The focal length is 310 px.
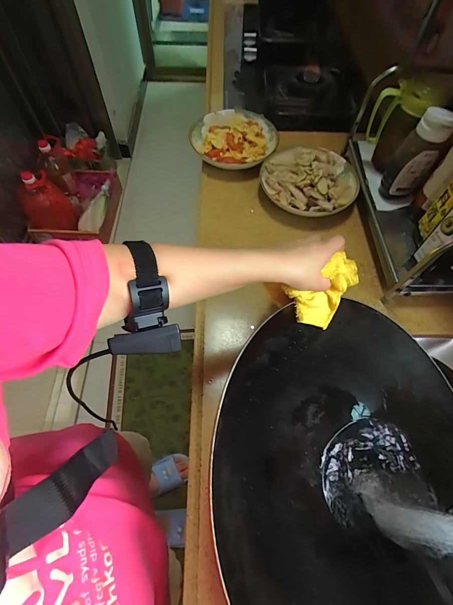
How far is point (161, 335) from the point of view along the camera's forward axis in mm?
311

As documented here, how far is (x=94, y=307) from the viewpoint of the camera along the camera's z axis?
0.254 metres

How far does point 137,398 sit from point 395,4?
5.226 ft

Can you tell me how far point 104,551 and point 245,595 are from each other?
133 millimetres

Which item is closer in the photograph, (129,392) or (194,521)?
(194,521)

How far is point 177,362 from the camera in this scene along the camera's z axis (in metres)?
1.265

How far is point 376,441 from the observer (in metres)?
0.510

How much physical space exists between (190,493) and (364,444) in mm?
295

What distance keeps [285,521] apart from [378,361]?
0.284 metres

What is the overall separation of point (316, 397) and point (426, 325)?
8.88 inches

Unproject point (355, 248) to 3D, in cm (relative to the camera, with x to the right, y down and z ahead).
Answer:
(25.3, -10.7, 60.5)

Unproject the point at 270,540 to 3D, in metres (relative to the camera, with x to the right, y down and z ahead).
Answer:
(0.053, 0.286, 0.372)

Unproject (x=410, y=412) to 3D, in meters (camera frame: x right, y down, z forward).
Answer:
(0.312, 0.186, 0.523)

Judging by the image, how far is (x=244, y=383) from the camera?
383 millimetres

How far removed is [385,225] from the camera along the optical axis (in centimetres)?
63.7

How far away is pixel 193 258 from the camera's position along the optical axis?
0.314 meters

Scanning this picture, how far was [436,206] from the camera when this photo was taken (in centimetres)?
51.9

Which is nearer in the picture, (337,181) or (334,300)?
(334,300)

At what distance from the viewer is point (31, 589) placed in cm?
18.6

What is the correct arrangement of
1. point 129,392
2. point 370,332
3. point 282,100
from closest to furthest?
point 370,332 → point 282,100 → point 129,392

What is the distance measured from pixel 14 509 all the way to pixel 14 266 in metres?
0.153

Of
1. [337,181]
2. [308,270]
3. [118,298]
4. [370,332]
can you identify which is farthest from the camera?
[337,181]

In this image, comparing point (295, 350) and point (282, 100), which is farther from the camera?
point (282, 100)
